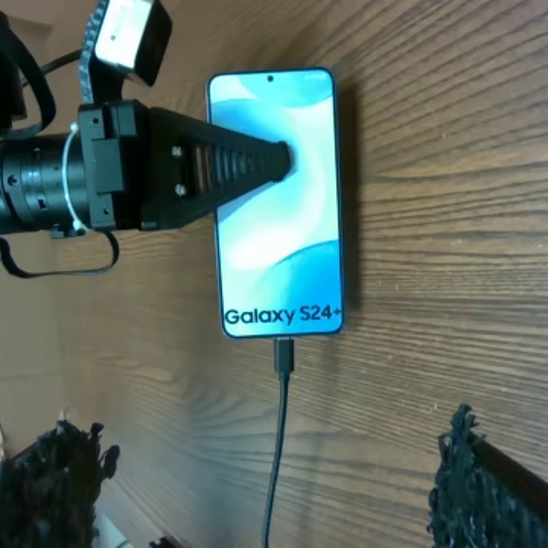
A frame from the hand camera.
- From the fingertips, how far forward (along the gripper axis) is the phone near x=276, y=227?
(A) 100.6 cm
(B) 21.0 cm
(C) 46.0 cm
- B
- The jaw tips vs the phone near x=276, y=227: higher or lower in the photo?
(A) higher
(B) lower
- B
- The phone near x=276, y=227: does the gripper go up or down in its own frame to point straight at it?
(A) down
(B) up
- A
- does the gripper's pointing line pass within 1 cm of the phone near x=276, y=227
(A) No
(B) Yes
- A
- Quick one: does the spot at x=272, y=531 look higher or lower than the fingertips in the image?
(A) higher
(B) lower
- B
